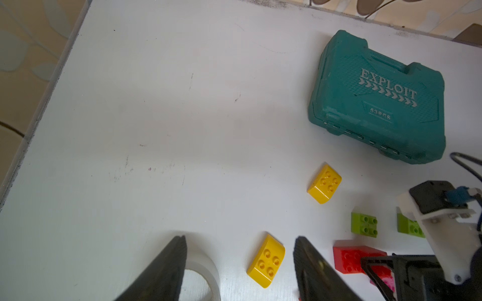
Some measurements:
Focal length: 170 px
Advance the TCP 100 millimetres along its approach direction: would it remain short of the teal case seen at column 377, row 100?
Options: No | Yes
Yes
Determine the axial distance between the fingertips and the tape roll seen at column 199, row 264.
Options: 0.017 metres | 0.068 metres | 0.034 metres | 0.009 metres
0.068 metres
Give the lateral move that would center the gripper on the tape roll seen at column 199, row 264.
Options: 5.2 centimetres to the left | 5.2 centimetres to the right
5.2 centimetres to the left
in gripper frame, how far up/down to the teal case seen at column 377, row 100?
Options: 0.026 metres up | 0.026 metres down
0.026 metres up
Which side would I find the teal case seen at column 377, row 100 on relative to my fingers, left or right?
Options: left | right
right
